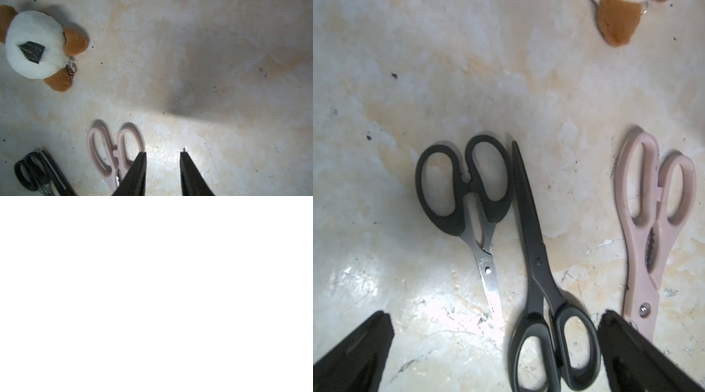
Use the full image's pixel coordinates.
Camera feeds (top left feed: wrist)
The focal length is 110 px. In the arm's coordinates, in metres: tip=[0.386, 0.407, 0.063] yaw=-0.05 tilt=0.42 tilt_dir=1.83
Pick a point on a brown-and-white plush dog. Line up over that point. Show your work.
Brown-and-white plush dog: at (34, 45)
Going straight down, the gripper lands at: (166, 135)
Offset right in the image ≈ -0.132 m
Offset up in the image ≈ 0.096 m
Image right, in the arm's axes = (cos(yaw), sin(yaw)) = (cos(-0.05), sin(-0.05)) = (0.999, -0.050)
Image up, in the arm's axes = (-sin(yaw), cos(yaw)) = (0.050, 0.999)
Move = offset right × image right + offset up × image up = -0.132 × (0.999, -0.050) + 0.096 × (0.050, 0.999) = (-0.127, 0.103) m
New position = tip + move = (0.386, 0.407) + (-0.127, 0.103) = (0.259, 0.510) m
Length of the move = √((-0.127)² + 0.103²) = 0.164 m
Lined up already (within 0.02 m)? 0.164 ≥ 0.02, so no
